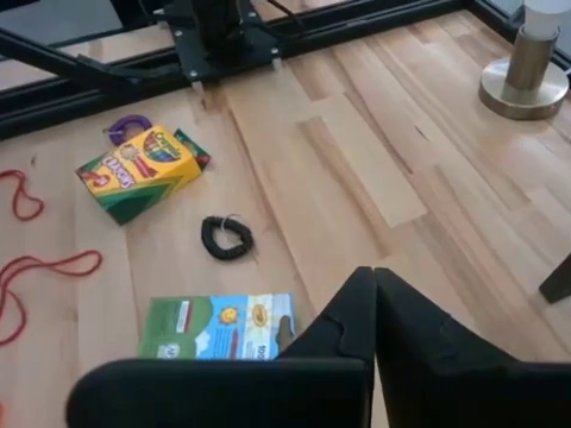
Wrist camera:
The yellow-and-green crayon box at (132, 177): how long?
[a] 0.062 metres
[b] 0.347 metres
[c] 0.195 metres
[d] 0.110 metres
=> d
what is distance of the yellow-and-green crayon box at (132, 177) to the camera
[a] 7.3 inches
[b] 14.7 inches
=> b
